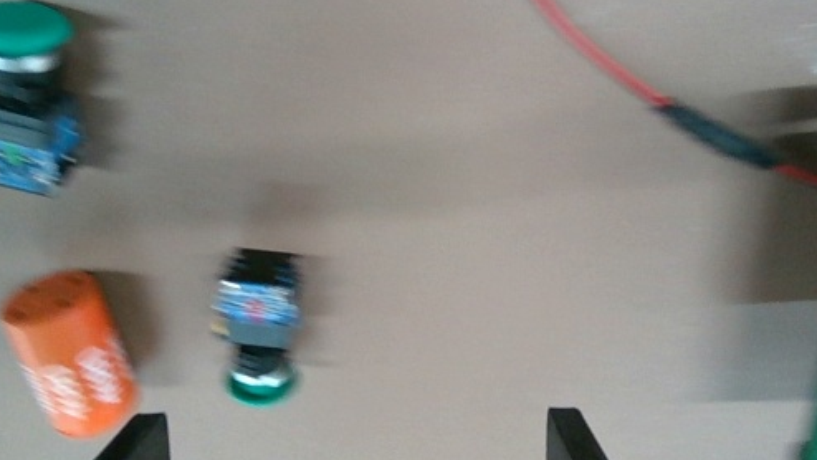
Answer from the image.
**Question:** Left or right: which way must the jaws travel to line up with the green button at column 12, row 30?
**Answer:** left

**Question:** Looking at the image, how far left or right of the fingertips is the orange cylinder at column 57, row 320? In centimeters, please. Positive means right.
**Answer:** -15.9

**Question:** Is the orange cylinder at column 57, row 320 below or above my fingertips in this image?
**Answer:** above

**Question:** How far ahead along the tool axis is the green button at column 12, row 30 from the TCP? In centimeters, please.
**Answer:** 9.8

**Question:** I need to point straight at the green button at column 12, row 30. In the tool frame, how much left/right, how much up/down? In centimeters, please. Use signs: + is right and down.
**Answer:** -14.4, -11.4

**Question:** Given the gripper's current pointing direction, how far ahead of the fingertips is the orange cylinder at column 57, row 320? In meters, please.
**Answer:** 0.147

